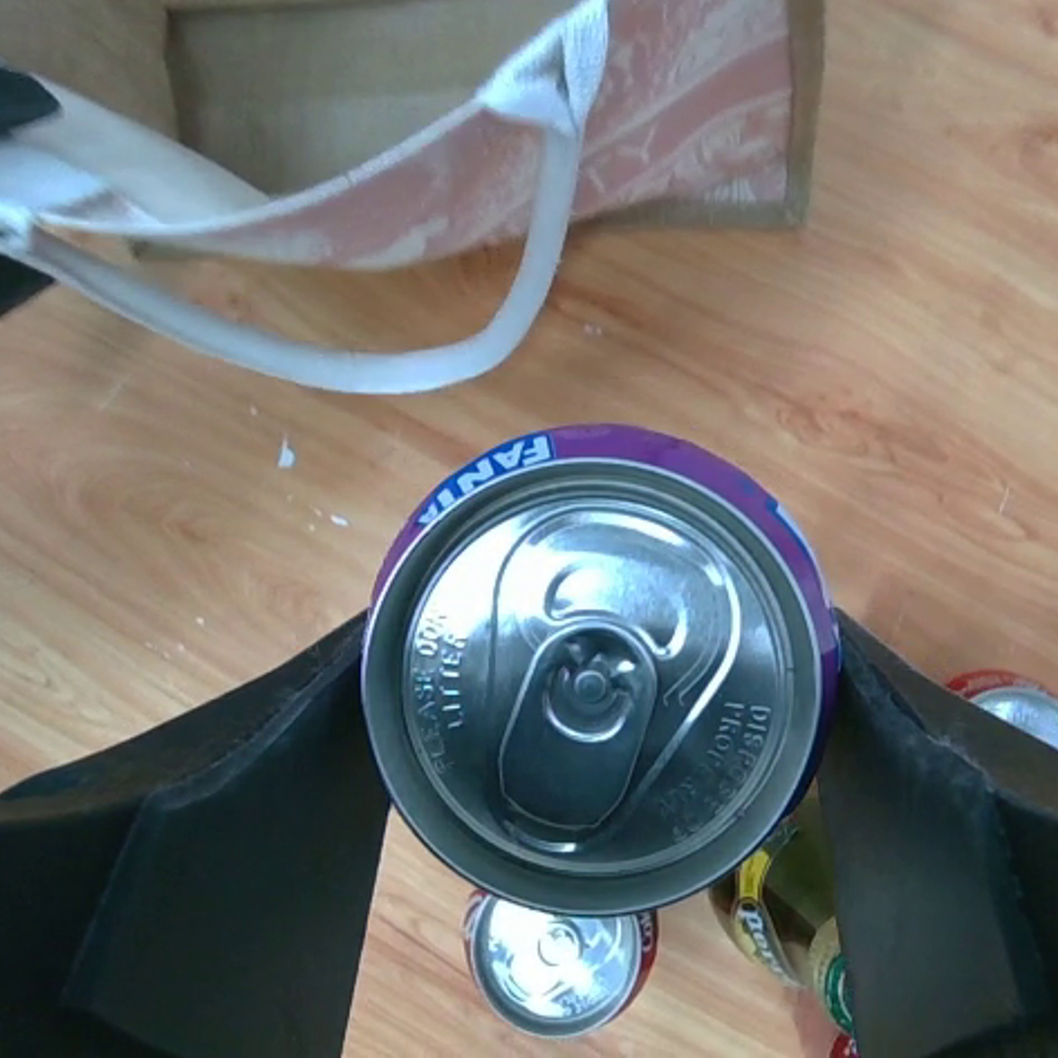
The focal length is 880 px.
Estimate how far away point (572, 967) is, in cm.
27.0
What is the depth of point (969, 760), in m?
0.083
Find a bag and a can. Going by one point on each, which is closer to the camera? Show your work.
Bag: at (238, 117), depth ≈ 44.6 cm
Can: at (601, 660), depth ≈ 11.0 cm
Compare the depths: 11.0 < 44.6
Closer: can
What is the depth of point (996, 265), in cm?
43.1
